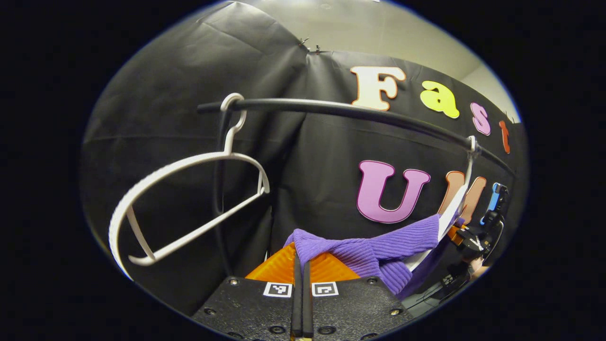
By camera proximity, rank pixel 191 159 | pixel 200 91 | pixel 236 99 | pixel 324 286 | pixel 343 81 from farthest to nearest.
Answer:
pixel 343 81, pixel 200 91, pixel 236 99, pixel 191 159, pixel 324 286

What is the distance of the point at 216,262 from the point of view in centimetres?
36.9

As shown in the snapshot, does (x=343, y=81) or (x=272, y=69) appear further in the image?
(x=343, y=81)

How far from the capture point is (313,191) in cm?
62.4

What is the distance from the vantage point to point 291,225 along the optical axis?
0.667m

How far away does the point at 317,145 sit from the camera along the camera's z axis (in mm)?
610

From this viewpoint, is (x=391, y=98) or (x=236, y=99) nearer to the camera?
(x=236, y=99)

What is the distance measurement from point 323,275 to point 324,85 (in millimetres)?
775

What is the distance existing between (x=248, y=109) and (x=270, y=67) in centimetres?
42.6

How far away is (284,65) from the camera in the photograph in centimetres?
47.2

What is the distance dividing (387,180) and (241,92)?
607 millimetres

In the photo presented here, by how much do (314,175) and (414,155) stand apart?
0.422 metres

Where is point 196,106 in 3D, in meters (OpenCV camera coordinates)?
(-0.229, -0.162, 0.234)

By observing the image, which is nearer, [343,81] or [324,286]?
[324,286]

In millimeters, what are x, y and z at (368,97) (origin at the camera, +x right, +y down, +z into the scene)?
(280, -373, 534)

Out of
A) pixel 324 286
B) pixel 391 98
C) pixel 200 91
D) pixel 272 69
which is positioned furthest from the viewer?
pixel 391 98

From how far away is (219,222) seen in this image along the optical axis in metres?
0.183

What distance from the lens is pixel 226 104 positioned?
146 mm

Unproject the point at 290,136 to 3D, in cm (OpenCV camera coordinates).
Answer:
(-5.0, -16.6, 57.7)

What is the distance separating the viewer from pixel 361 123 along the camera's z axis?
0.547 metres

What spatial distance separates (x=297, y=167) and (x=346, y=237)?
407 mm

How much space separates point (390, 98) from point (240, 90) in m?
0.580

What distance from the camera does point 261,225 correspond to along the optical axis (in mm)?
639
